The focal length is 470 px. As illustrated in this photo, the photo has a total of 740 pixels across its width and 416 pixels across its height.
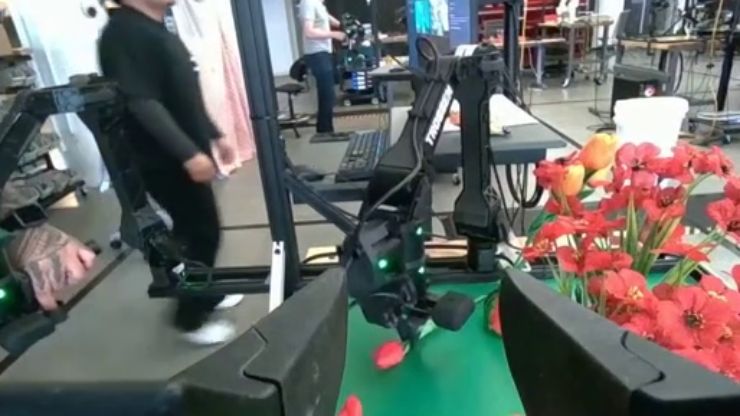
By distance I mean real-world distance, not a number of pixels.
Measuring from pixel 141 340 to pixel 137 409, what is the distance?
8.246 ft

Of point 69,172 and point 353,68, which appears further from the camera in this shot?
point 353,68

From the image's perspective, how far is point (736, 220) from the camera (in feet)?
0.932

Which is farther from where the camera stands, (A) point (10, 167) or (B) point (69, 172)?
(B) point (69, 172)

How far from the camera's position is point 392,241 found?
1.885 feet

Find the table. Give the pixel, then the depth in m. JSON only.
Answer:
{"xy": [483, 338], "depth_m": 0.731}

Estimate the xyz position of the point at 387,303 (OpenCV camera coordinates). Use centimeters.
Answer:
(2.4, 12.4, 61.2)

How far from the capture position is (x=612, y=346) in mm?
69

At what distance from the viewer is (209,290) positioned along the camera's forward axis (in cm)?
90.6

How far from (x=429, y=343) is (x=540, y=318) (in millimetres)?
681

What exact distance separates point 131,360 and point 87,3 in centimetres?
334.4

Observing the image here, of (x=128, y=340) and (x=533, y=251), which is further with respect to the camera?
(x=128, y=340)

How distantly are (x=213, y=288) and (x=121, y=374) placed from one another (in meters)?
1.450

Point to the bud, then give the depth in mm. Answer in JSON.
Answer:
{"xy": [389, 356], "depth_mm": 687}

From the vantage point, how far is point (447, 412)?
60.2cm

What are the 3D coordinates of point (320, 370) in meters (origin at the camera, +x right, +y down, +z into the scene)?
(-0.008, 0.028, 0.080)

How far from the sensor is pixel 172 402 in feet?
0.119

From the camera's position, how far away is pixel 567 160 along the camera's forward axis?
512 mm

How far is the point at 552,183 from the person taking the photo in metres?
0.469
